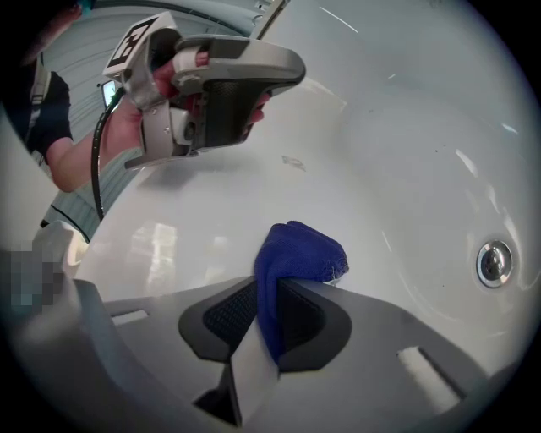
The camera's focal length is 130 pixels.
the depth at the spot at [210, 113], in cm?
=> 10.2
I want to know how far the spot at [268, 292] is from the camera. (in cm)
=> 9.8
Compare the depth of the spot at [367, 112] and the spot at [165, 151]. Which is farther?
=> spot at [367, 112]
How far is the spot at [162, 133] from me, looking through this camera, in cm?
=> 7.5
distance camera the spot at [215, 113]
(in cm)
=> 10.3
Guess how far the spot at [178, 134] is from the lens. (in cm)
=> 7.8
